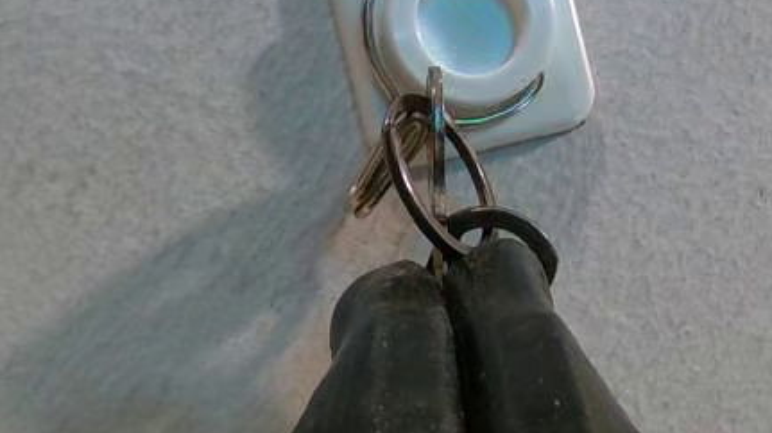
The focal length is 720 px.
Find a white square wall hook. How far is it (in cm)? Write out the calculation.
Location: (471, 0)
Edges: (345, 58), (571, 4)
Apparent size = √((571 - 345)² + (58 - 4)²) = 232 px
Physical size ≈ 4.4 cm
Distance = focal length × physical size / apparent size = 720 × 4.4 / 232 = 13.7 cm
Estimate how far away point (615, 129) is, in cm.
13.9
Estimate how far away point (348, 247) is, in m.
0.136
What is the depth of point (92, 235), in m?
0.132
